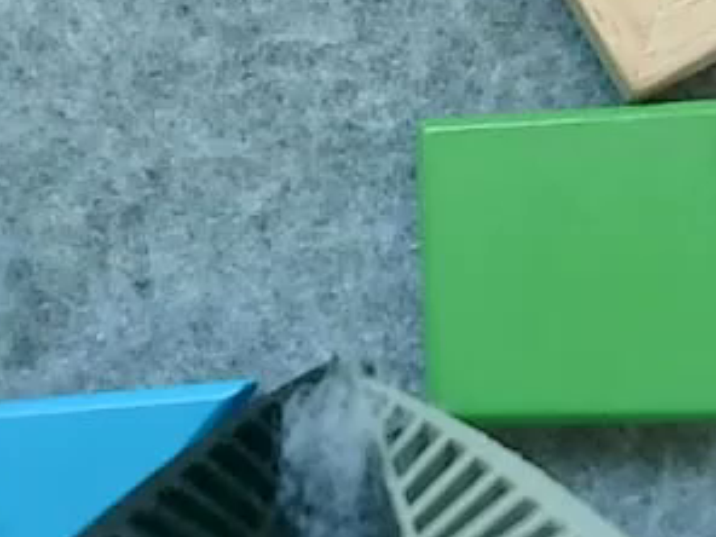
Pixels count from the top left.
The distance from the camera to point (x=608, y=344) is 11.9 cm.
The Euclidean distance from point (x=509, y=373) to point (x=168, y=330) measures 4.5 cm.
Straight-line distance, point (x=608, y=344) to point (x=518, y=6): 4.3 cm.
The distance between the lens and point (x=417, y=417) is 11.6 cm.
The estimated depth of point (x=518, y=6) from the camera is 13.1 cm.
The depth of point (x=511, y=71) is 13.1 cm.
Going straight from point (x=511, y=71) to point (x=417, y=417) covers 4.4 cm.
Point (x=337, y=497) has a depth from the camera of 11.8 cm.
